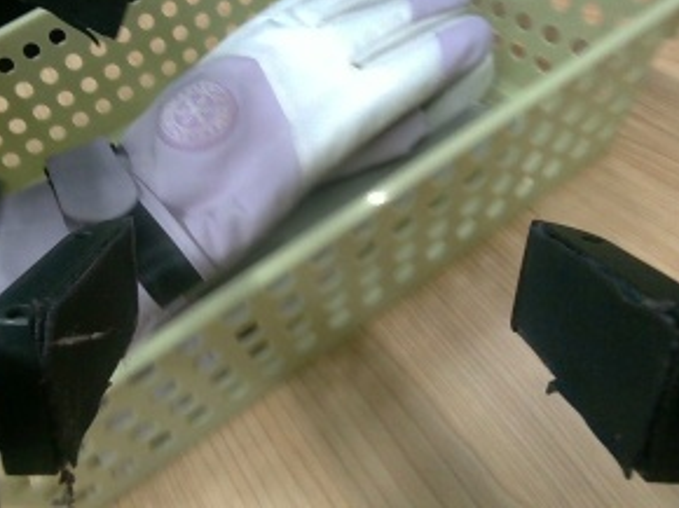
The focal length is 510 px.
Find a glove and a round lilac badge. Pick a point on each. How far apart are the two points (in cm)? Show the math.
Glove: pixel (357, 62), depth ≈ 19.2 cm
Round lilac badge: pixel (197, 111), depth ≈ 19.0 cm
Gap across the image ≈ 6.3 cm
Depth gap = 19.2 − 19.0 = 0.2 cm
Total distance = √(gap across the image² + depth gap²) = √(6.3² + 0.2²) = 6.3 cm
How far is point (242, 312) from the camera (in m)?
0.141
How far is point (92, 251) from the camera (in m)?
0.072
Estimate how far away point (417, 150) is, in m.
0.225
